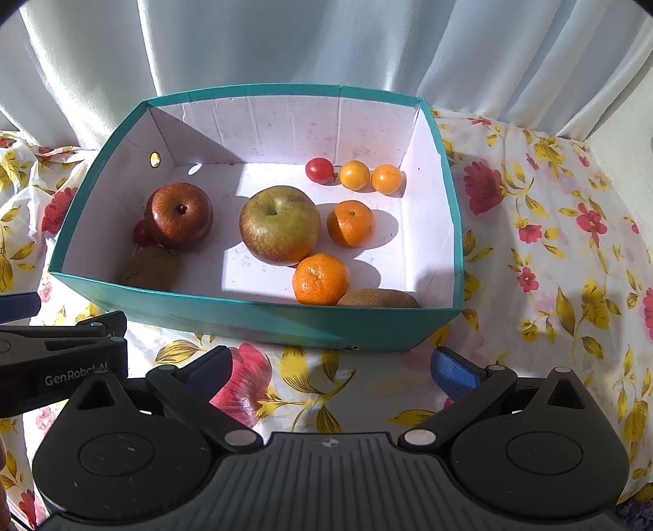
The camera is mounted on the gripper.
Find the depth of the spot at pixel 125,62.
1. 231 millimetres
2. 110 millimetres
1
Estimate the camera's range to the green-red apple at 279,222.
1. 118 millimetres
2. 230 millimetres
2
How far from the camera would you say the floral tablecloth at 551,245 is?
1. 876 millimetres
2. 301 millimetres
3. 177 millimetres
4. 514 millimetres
2
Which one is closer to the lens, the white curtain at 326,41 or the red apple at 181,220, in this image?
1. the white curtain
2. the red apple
2
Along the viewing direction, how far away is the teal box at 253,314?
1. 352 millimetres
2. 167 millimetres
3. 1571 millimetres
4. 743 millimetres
2
